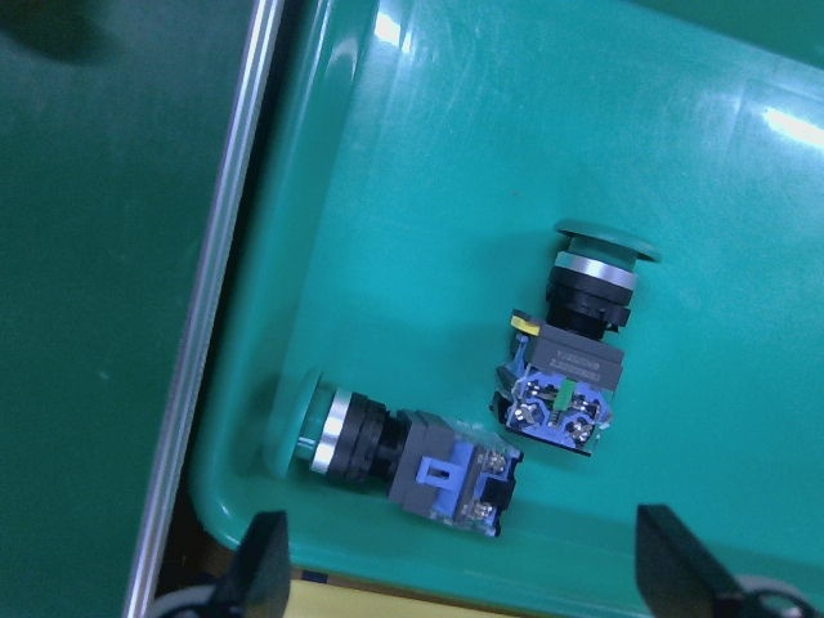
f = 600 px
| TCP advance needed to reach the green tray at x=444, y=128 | 0.08 meters |
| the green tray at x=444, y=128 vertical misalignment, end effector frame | up 0.12 meters |
